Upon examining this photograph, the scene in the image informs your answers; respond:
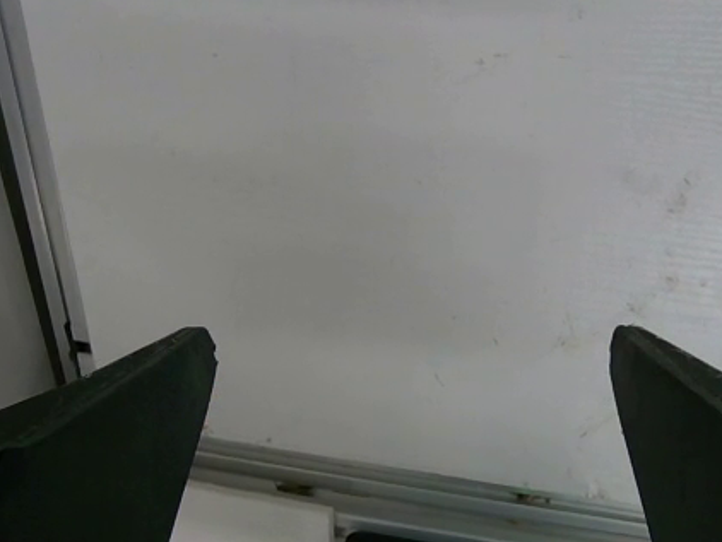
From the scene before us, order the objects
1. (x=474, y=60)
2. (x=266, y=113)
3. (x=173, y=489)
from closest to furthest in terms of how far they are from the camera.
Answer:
(x=173, y=489) < (x=474, y=60) < (x=266, y=113)

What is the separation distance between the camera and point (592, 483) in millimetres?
323

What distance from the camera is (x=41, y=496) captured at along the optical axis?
9.1cm

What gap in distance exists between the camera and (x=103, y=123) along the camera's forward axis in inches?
12.35

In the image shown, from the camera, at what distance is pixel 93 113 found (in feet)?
1.025

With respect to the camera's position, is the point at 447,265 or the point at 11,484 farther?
the point at 447,265

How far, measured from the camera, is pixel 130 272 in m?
0.345

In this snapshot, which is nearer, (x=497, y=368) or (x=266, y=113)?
(x=266, y=113)

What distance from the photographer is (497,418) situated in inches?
12.67

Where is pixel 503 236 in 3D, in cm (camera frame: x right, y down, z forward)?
(6.1, -1.5, 28.2)

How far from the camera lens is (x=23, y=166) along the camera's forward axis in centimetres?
37.8

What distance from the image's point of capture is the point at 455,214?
0.932 feet

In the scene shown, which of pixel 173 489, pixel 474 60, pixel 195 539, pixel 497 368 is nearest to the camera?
pixel 173 489

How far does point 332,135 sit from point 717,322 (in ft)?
0.597

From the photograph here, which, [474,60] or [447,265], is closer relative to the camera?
[474,60]

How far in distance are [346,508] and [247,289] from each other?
0.453 feet

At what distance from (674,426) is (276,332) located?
0.248m

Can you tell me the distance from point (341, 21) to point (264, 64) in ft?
0.125

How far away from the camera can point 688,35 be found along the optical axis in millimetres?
229

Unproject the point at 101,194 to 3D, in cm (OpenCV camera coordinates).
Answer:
(-12.2, -3.7, 33.0)

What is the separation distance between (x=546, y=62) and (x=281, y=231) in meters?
0.138

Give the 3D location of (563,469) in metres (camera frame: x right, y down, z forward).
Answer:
(0.101, 0.099, 0.324)

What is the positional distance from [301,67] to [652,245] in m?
0.161
